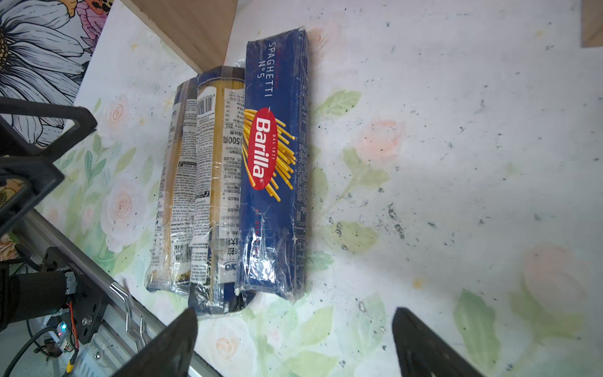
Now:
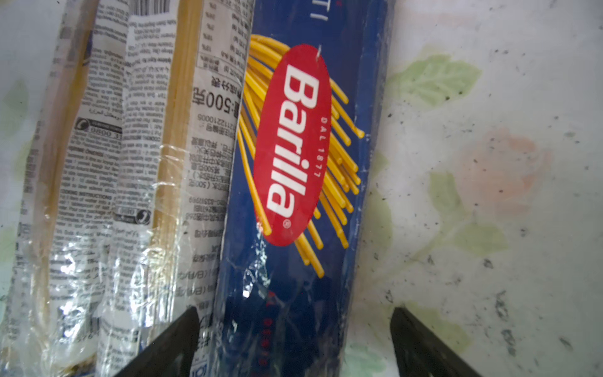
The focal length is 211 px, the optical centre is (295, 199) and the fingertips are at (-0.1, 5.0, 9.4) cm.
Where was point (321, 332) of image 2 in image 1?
[282, 226]
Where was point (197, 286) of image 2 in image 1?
[231, 223]
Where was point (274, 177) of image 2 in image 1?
[255, 163]
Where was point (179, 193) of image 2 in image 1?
[220, 181]
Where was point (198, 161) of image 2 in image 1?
[227, 166]
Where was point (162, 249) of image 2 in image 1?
[215, 205]
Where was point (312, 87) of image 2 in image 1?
[267, 123]
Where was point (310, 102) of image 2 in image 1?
[267, 129]
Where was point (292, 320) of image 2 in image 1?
[267, 220]
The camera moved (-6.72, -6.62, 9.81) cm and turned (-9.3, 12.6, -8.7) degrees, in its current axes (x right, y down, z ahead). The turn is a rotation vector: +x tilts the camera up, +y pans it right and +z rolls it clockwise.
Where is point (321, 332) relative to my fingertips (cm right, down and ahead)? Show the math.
Match in image 1: (282, 226)
Lens distortion: small
With the camera's turn undone = (282, 226) rotated by (9.3, -12.6, 8.7) degrees = (233, 186)
Shift in y = 186 − 332 = -146 px
Pixels from centre = 186 − 199 = -13 px
Depth = (focal length × move down − pixels from centre × move ahead) ÷ shift = (211 × (-6.62) − (-13) × 9.81) ÷ (-146) = (-1396.82 − (-127.53)) ÷ (-146) = -1269.29 ÷ (-146) = 8.7 cm
Right of the camera ≈ 1.0 cm
Down from the camera ≈ 5.1 cm
Offset = (right, down, depth) − fingertips = (1.0, 5.1, 8.7) − (-0.1, 5.0, 9.4) = (1.1, 0.1, -0.7) cm
Between the fingers? yes
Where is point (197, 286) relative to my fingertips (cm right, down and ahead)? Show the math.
Match in image 1: (231, 223)
Lens distortion: small
With the camera's turn undone = (231, 223) rotated by (9.3, -12.6, 8.7) degrees = (175, 175)
Shift in y = 175 − 286 = -111 px
Pixels from centre = 175 − 199 = -24 px
Depth = (focal length × move down − pixels from centre × move ahead) ÷ shift = (211 × (-6.62) − (-24) × 9.81) ÷ (-111) = (-1396.82 − (-235.44)) ÷ (-111) = -1161.38 ÷ (-111) = 10.5 cm
Right of the camera ≈ -4.9 cm
Down from the camera ≈ 4.1 cm
Offset = (right, down, depth) − fingertips = (-4.9, 4.1, 10.5) − (-0.1, 5.0, 9.4) = (-4.8, -0.9, 1.1) cm
Between the fingers? maybe
